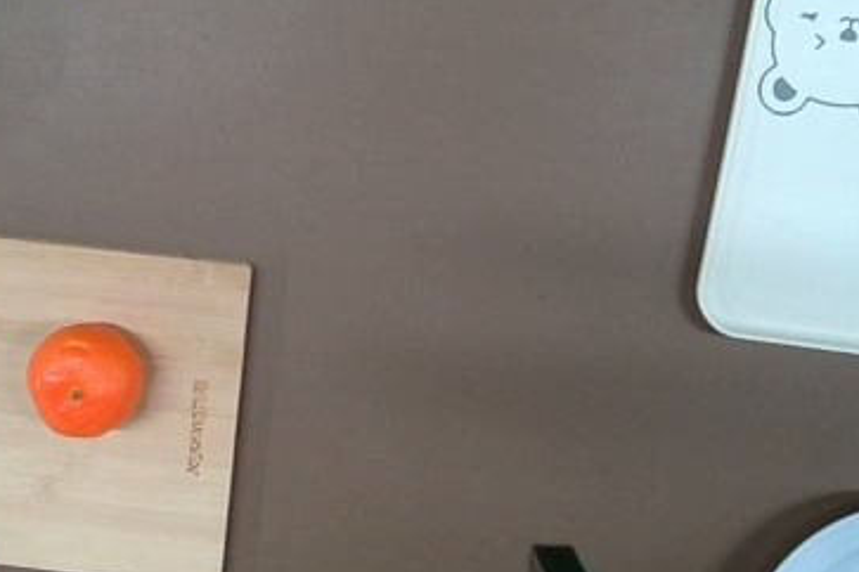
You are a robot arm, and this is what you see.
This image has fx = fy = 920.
Prompt: Suppose the fingers open to 10 cm. Is the orange near x=86, y=369 too wide to slip between them? Return a boolean.
Response: false

Prompt: left or right: which way must the orange near x=86, y=369 shift to be centred horizontally in the frame?
Response: right

